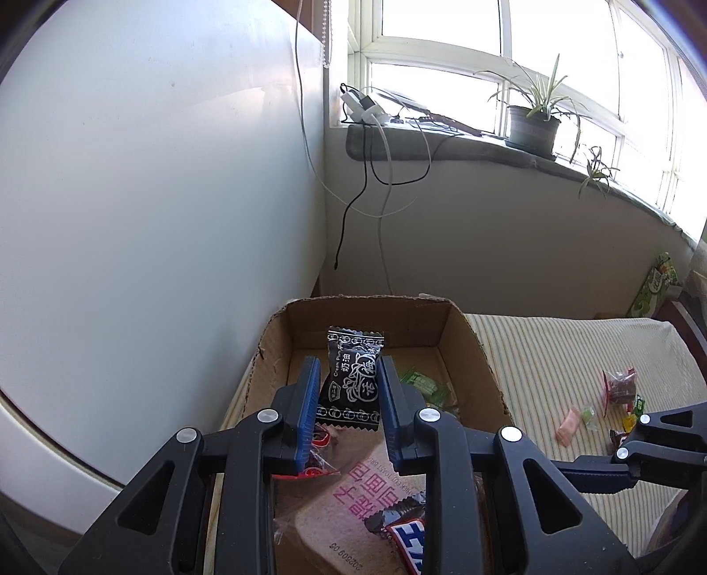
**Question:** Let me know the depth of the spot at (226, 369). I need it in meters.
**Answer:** ~0.234 meters.

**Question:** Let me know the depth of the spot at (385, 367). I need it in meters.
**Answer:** ~0.109 meters.

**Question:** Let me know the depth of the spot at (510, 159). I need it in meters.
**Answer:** ~0.473 meters.

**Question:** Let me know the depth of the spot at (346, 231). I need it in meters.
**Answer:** ~0.603 meters.

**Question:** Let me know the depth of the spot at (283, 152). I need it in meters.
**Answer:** ~0.319 meters.

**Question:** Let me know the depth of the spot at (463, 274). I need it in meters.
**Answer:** ~0.629 meters.

